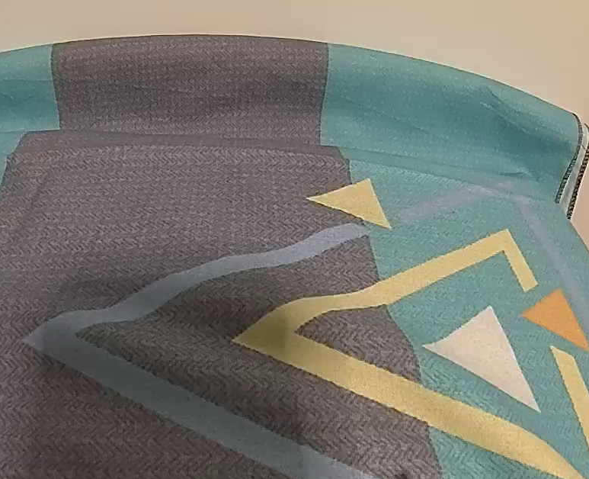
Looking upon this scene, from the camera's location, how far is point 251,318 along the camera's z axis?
14.5 centimetres

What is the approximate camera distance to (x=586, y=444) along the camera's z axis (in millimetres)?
125

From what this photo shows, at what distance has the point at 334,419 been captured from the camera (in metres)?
0.12

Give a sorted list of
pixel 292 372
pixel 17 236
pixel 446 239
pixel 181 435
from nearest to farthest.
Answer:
pixel 181 435
pixel 292 372
pixel 17 236
pixel 446 239

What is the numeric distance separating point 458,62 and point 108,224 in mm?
252

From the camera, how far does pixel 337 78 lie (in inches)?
11.15

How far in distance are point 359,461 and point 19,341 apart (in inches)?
4.33

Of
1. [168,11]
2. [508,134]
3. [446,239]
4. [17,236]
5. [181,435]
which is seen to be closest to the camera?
[181,435]

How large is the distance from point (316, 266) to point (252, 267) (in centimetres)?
2.3

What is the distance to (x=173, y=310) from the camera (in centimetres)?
14.4

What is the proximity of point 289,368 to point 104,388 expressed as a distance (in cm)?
5.5

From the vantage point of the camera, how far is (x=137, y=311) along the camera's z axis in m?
0.14

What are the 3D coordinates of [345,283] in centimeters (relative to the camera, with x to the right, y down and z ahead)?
(1.8, 1.5, 16.4)

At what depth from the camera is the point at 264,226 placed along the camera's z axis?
0.604 ft

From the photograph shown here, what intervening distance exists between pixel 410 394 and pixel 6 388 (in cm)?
12.2

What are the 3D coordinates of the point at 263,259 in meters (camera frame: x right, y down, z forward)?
(-0.011, 0.007, 0.169)

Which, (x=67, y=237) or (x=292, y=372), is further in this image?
(x=67, y=237)

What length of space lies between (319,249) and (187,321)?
2.38 inches

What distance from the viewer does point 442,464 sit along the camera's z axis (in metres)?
0.12

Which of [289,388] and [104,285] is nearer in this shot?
[289,388]

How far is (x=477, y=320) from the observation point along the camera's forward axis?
161mm

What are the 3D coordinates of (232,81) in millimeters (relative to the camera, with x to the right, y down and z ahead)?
(-34, -100, 279)

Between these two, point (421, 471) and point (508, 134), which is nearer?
point (421, 471)
